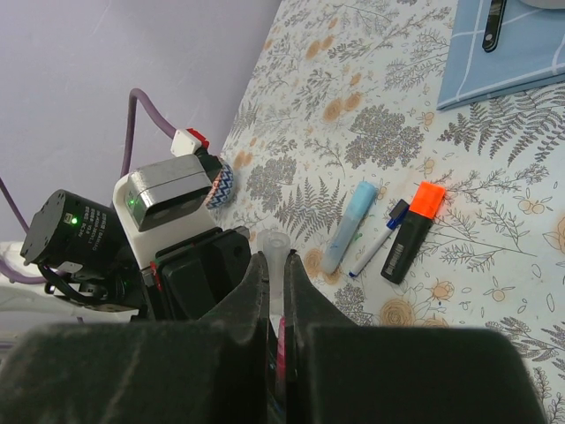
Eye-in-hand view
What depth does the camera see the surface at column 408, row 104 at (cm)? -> about 41.4 cm
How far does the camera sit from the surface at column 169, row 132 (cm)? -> about 23.3 cm
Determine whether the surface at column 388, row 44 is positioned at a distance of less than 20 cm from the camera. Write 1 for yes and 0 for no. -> 0
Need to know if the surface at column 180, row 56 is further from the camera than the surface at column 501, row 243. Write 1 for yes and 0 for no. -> 1
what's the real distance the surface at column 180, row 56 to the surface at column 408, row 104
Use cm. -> about 58.3 cm
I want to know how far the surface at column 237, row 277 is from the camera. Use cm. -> about 22.8 cm
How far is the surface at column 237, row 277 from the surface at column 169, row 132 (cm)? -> about 10.7 cm
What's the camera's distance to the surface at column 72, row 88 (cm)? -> about 69.8 cm
